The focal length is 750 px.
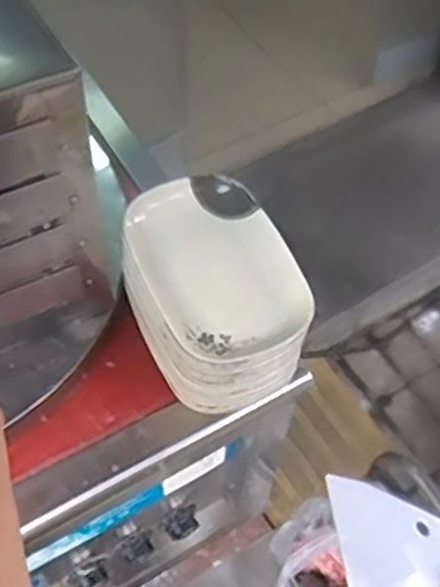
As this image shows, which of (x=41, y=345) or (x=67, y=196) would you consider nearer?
(x=67, y=196)

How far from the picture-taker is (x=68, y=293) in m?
0.64

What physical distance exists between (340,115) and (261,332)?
3.322 feet

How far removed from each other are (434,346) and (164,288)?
3.125ft

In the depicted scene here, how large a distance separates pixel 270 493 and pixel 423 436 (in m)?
0.32

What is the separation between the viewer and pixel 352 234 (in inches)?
59.82

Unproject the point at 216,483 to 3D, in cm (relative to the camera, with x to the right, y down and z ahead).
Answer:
(-0.4, 23.3, 91.8)

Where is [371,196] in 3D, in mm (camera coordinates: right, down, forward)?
(306, -195, 1514)

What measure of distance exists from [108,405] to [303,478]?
2.190 feet

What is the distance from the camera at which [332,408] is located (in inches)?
51.10

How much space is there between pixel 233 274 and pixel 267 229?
5.2cm

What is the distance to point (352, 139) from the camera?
1.49 meters

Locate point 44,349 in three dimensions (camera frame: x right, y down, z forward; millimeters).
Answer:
(-152, 49, 662)

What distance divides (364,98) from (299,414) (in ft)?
2.13

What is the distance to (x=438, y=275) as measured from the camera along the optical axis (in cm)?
152.3

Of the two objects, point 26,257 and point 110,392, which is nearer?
point 26,257

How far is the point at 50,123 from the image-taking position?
1.655ft

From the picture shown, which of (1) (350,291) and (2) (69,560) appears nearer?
(2) (69,560)

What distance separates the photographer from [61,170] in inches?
21.20

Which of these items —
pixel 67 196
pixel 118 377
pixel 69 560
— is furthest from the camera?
pixel 69 560

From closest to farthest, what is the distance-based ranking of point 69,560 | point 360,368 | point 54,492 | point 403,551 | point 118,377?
point 403,551, point 54,492, point 118,377, point 69,560, point 360,368

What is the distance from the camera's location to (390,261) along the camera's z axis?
4.989ft

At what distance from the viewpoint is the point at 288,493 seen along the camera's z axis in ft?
4.09
